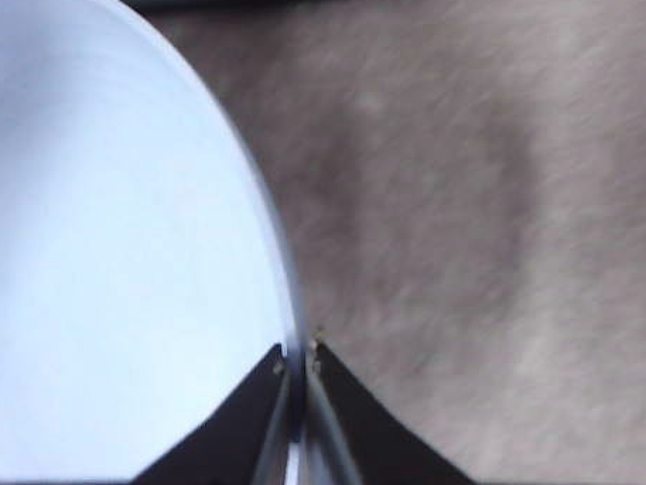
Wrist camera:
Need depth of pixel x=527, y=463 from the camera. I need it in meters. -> Close to 0.205 m.
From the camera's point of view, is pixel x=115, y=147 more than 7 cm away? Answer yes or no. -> Yes
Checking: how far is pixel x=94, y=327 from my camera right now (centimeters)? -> The depth is 18.8 cm.
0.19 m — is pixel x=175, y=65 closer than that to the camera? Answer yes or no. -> Yes
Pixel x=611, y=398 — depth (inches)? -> 7.7 in.
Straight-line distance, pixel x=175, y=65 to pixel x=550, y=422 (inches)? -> Roughly 6.0 in.
